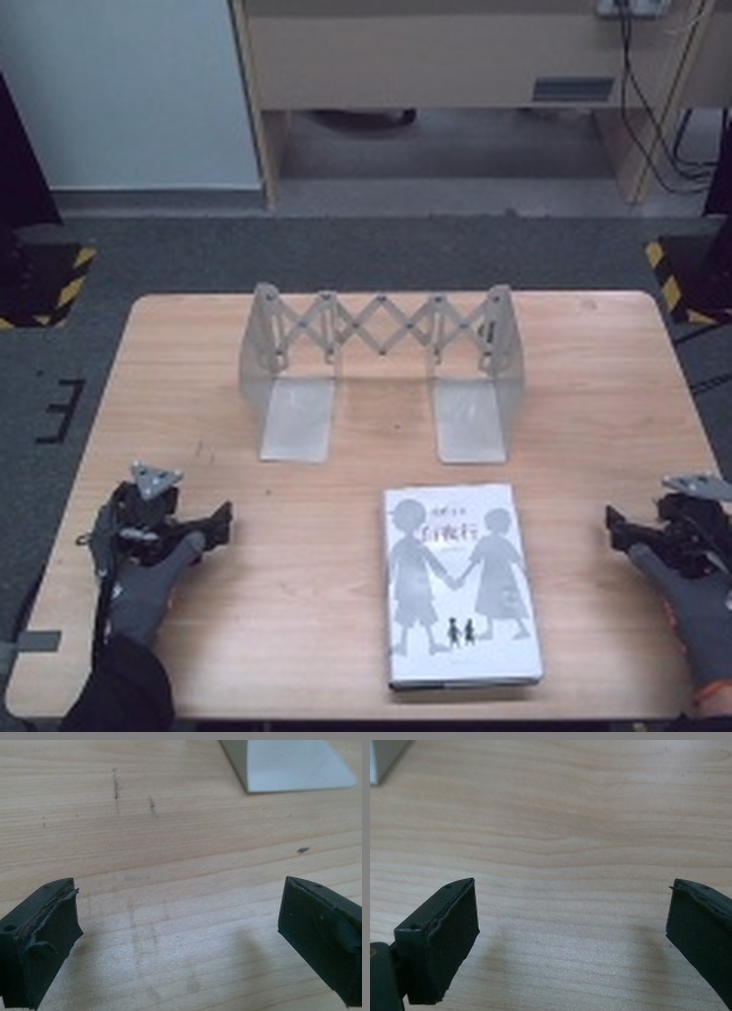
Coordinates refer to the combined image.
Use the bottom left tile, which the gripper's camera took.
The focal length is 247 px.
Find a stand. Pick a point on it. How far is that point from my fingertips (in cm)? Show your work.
Where the fingertips would meet: pixel (173, 891), depth ~ 11.4 cm
Stand: pixel (289, 765), depth ~ 17.7 cm
Forward = object depth - fingertip depth = 17.7 - 11.4 = 6.3 cm
Right of the fingertips ~ 9.0 cm
Down from the fingertips ~ -8.8 cm
Total distance = sqrt(forward**2 + right**2 + down**2) = sqrt(6.3**2 + 9.0**2 + (-8.8)**2) = 14.1 cm
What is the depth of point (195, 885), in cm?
12.8
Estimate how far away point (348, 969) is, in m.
0.065
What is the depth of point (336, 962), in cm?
6.8
